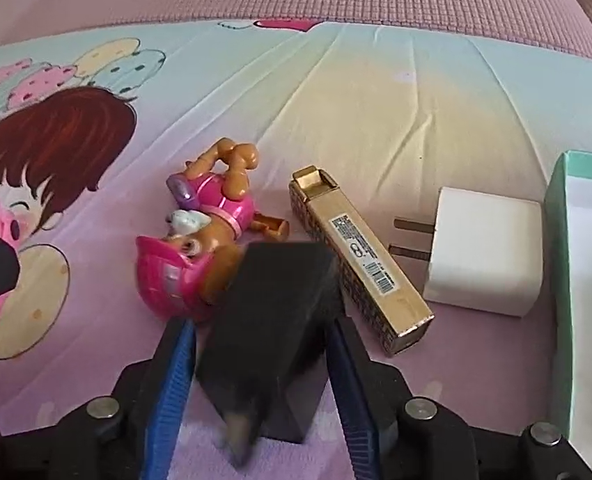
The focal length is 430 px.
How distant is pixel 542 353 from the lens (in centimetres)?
13.6

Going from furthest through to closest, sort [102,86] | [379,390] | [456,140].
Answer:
[102,86], [456,140], [379,390]

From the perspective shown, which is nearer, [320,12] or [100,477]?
[100,477]

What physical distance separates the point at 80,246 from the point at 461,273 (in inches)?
6.57

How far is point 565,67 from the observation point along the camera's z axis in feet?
0.76

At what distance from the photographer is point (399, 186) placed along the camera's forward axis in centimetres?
18.6

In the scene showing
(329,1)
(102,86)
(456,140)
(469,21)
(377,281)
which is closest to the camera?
(377,281)

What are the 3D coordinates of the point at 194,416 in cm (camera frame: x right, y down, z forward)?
(-3.5, 6.3, 14.0)

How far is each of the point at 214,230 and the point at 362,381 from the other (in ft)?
0.27

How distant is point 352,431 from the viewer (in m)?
0.09

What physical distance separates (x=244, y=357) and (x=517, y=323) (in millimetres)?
106

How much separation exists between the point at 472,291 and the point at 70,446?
0.13 meters

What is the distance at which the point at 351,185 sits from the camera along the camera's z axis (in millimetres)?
190

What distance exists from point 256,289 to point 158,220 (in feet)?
0.32

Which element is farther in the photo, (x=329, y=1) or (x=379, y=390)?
(x=329, y=1)

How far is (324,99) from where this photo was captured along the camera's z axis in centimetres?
22.7

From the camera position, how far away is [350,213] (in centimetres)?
16.1

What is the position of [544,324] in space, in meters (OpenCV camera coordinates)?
(0.095, 0.033, 0.142)

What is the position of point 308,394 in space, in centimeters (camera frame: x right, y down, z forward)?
(0.4, 4.5, 11.8)

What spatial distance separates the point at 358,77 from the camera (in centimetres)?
23.6

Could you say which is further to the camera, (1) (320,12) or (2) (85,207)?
(1) (320,12)

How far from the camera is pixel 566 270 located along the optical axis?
0.12 metres

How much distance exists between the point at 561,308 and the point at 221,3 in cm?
37.2
